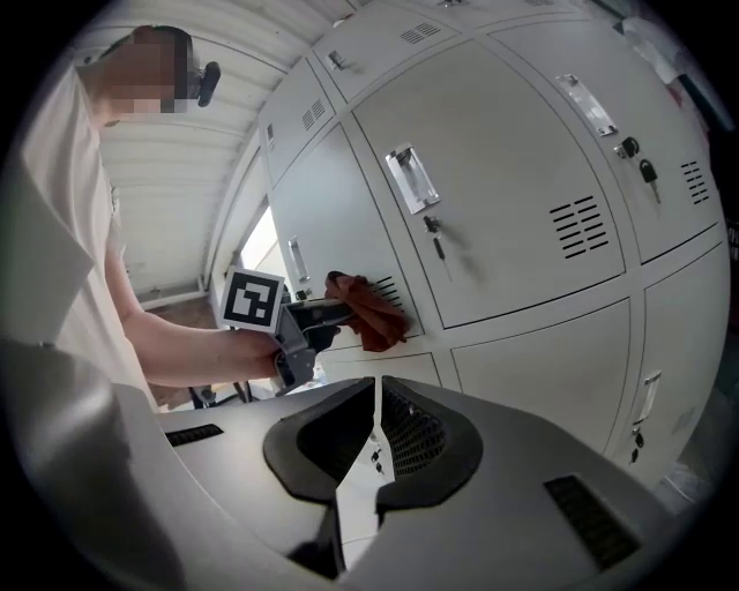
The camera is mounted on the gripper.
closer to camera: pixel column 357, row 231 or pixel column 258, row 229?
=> pixel column 357, row 231
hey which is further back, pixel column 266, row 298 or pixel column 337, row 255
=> pixel column 337, row 255
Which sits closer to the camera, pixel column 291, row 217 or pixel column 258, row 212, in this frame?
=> pixel column 291, row 217
